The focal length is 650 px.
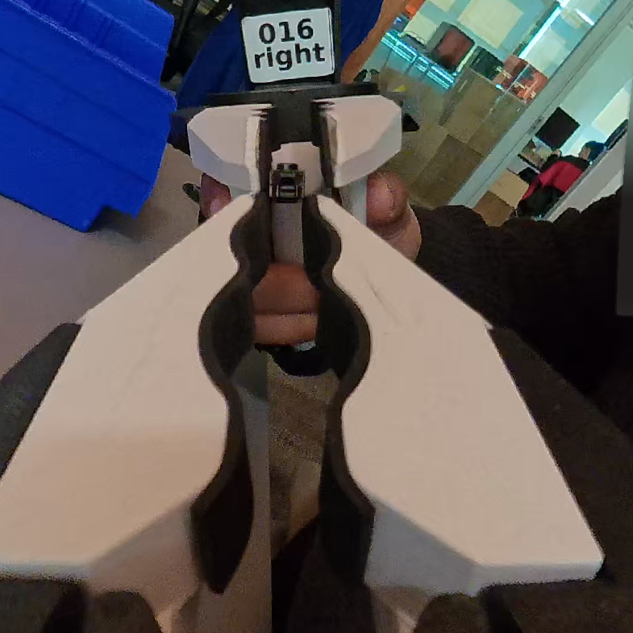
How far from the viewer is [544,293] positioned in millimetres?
383

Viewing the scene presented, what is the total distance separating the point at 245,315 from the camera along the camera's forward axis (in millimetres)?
104

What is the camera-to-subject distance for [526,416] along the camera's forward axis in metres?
0.083

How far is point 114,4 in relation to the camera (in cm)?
46.9

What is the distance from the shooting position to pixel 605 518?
72 millimetres

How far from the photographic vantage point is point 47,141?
13.05 inches
